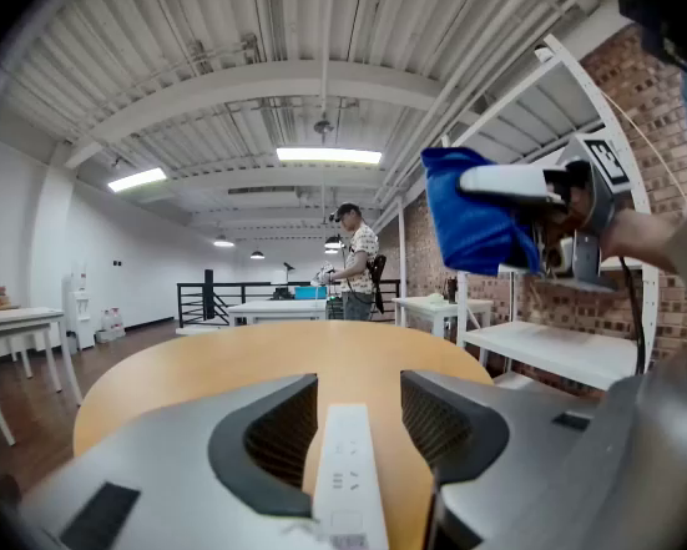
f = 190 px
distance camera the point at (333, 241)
Approximately 405.0 cm.
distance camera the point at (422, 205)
Approximately 280.7 cm.
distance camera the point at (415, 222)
Approximately 305.8 cm.
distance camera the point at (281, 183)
Approximately 287.1 cm.
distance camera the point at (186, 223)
Approximately 371.7 cm.
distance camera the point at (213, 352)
Approximately 51.7 cm.
